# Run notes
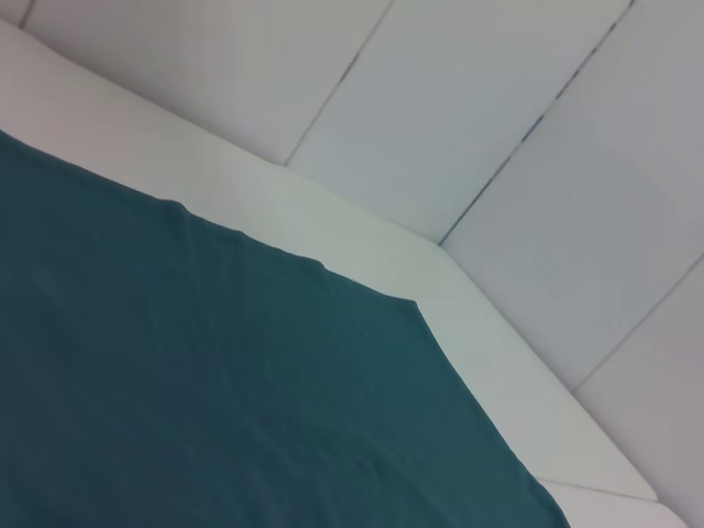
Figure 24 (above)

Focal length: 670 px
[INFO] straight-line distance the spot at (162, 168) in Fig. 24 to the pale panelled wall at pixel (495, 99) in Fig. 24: 63 centimetres
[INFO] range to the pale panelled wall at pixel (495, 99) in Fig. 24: 113 centimetres
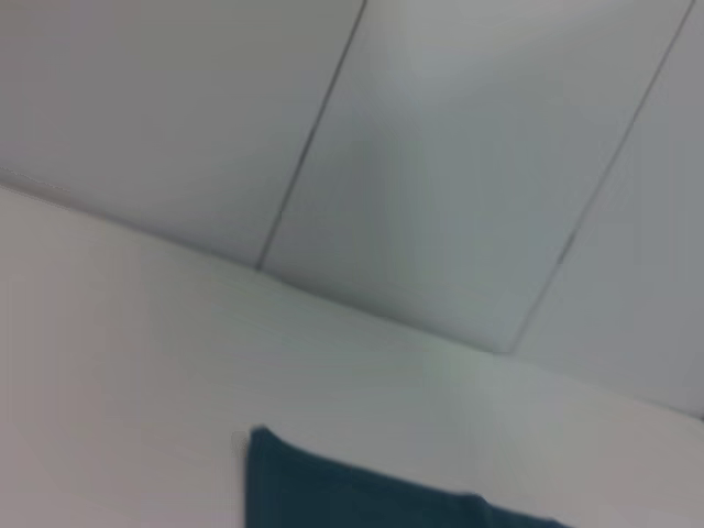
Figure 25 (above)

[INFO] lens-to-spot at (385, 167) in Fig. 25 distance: 86 centimetres
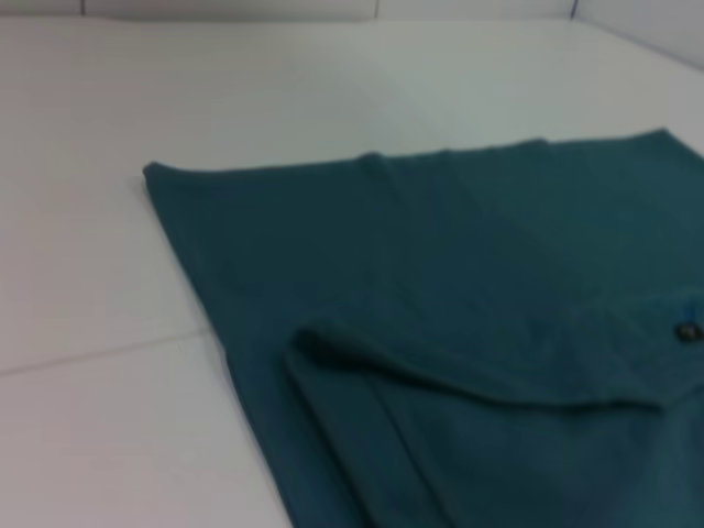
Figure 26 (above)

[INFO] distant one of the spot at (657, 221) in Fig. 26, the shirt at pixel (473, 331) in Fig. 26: the spot at (657, 221) in Fig. 26
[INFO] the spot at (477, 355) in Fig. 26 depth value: 37 centimetres
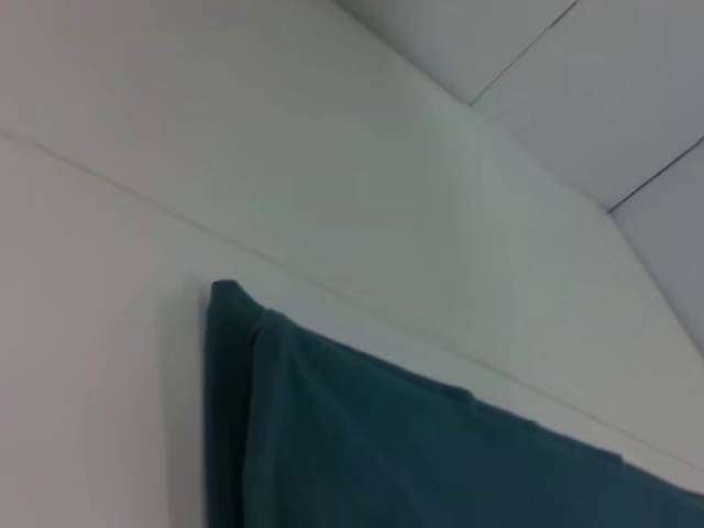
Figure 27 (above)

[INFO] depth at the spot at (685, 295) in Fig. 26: 45 centimetres
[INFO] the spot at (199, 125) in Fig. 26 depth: 59 centimetres
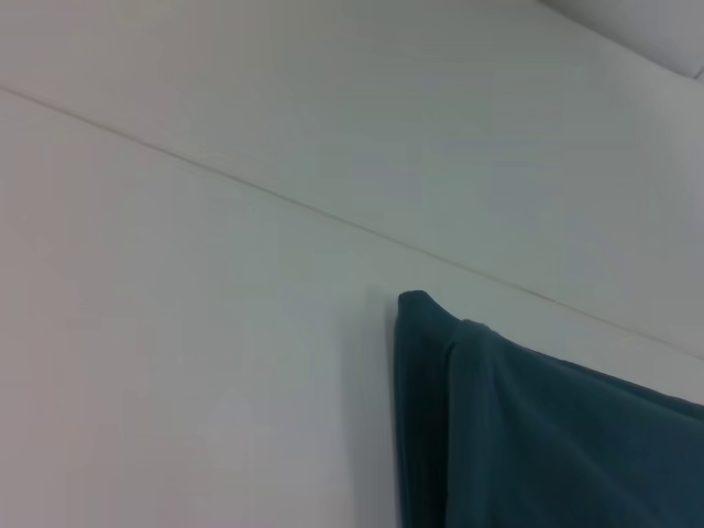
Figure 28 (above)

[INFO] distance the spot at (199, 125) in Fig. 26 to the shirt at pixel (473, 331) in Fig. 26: 33 centimetres
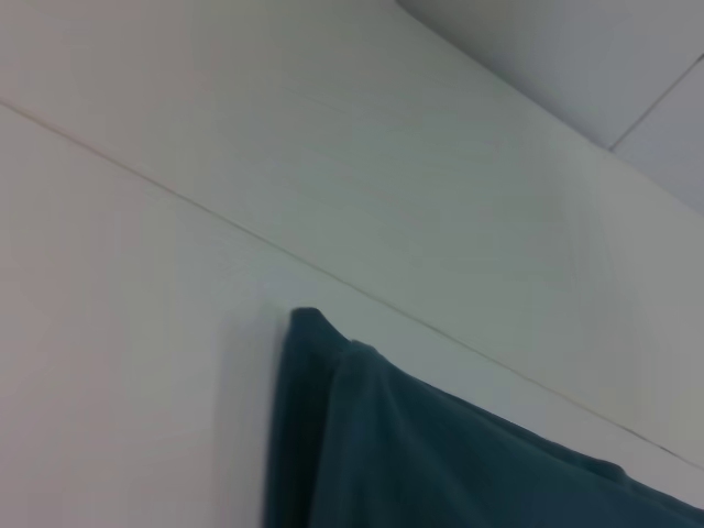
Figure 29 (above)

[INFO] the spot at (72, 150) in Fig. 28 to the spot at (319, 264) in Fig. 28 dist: 11 centimetres
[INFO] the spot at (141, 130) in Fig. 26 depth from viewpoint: 57 centimetres
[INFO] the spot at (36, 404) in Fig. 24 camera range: 35 centimetres
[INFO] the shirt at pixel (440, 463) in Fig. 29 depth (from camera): 28 centimetres
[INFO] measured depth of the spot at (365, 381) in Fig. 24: 61 centimetres
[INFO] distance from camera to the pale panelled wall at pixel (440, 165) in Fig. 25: 87 centimetres
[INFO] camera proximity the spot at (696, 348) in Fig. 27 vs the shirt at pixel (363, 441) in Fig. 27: the shirt at pixel (363, 441) in Fig. 27
